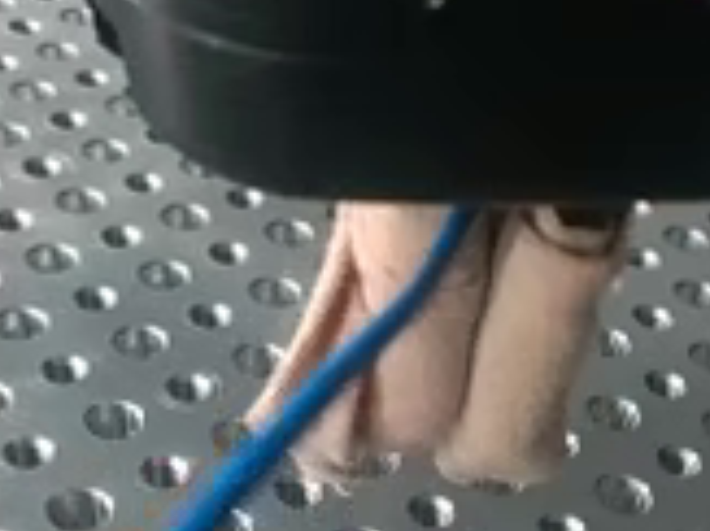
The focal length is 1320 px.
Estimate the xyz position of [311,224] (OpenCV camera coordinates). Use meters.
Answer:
(-0.008, -0.008, 0.255)

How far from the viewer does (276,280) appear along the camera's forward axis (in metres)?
0.239

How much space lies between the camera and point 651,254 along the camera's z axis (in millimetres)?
263

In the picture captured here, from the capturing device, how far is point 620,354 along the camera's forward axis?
0.233 metres

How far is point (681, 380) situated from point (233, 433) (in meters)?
0.080

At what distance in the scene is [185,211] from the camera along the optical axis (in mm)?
256

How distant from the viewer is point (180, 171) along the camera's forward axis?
0.873ft

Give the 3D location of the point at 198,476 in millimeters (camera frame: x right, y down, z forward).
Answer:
(-23, 31, 194)

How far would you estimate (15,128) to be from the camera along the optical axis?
0.273 m

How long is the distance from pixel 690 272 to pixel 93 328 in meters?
0.116

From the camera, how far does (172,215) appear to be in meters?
0.255

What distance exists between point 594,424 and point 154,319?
76 mm

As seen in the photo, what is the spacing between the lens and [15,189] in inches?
9.99

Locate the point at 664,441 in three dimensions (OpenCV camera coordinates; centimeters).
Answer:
(5.1, 2.9, 21.4)

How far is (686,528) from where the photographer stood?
19.8 cm
